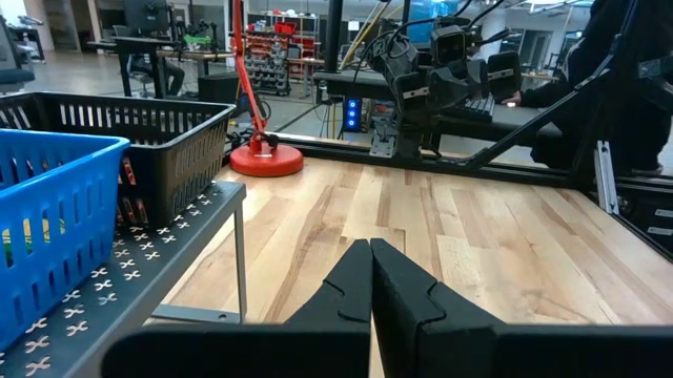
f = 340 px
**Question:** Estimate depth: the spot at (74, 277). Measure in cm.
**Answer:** 14.1

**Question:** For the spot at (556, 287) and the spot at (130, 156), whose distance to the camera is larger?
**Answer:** spot at (556, 287)

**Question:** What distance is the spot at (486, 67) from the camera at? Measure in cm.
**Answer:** 50.5

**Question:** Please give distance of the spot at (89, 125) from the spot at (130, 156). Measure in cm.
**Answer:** 12.8

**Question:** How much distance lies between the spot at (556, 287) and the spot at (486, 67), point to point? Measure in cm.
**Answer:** 31.9

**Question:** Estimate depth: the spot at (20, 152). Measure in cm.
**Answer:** 15.8

